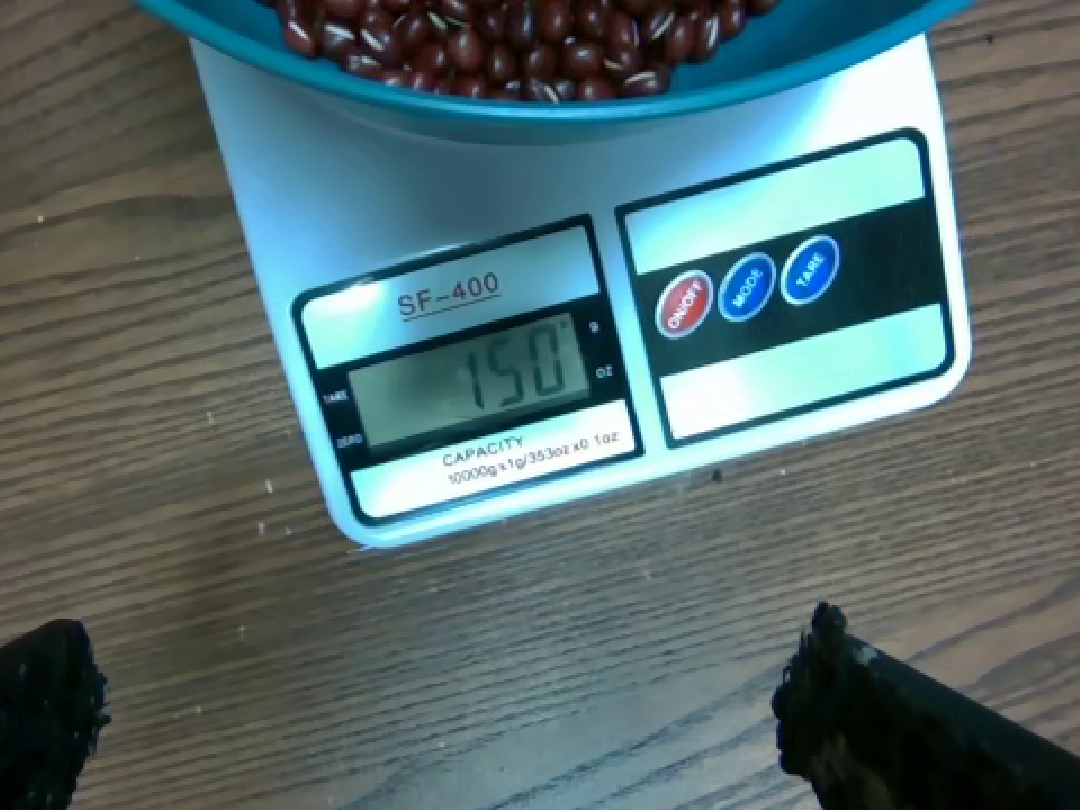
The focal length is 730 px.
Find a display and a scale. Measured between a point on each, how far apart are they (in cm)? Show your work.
Display: at (507, 372), depth ~ 16.5 cm
Scale: at (586, 316), depth ~ 16.2 cm
Difference across the image ~ 2.1 cm
Depth difference = 16.5 - 16.2 = 0.3 cm
Straight-line distance = sqrt(difference across the image**2 + depth difference**2) = sqrt(2.1**2 + 0.3**2) = 2.1 cm
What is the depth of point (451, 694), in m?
0.19
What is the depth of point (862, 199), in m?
0.16
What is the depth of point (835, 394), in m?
0.17
